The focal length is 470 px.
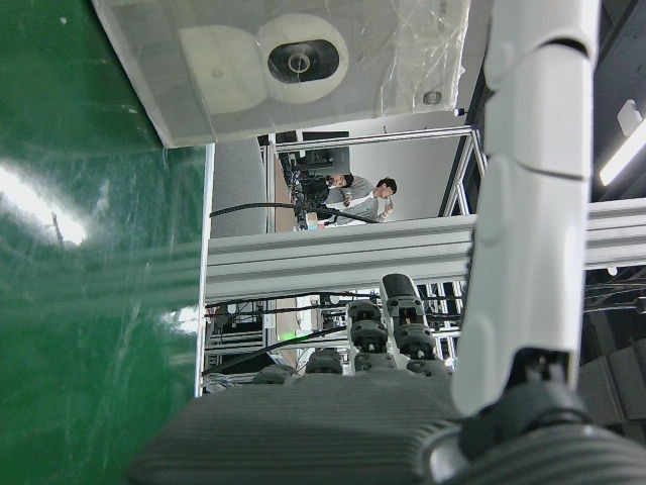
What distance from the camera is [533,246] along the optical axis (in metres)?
0.062

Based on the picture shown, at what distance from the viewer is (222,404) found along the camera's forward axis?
91mm

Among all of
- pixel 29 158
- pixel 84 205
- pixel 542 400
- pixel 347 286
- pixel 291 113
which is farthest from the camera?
pixel 347 286

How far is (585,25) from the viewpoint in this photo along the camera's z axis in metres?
0.066

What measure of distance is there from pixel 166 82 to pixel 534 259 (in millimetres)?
236

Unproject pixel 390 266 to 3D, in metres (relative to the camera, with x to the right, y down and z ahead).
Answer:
(0.067, 0.021, 0.475)

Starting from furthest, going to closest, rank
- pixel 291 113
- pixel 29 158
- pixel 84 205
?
1. pixel 291 113
2. pixel 84 205
3. pixel 29 158

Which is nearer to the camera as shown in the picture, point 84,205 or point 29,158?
point 29,158

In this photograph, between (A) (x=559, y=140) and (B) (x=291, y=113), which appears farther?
(B) (x=291, y=113)

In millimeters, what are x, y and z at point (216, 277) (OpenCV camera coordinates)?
(-109, 32, 474)

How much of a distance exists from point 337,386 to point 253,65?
0.194m

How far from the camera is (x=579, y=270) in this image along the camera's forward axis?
6.3 cm

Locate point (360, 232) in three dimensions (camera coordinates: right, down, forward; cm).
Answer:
(3.8, -1.3, 48.2)

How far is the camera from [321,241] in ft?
1.580

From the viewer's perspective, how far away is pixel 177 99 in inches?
10.23

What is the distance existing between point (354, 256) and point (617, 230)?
258 mm

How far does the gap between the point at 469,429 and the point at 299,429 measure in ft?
0.096

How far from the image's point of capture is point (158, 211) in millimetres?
276

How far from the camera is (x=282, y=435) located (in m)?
0.081

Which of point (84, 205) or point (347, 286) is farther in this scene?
point (347, 286)

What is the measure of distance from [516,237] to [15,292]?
0.526 feet

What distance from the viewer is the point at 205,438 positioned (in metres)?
0.083

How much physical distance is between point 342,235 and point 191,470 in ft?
1.332
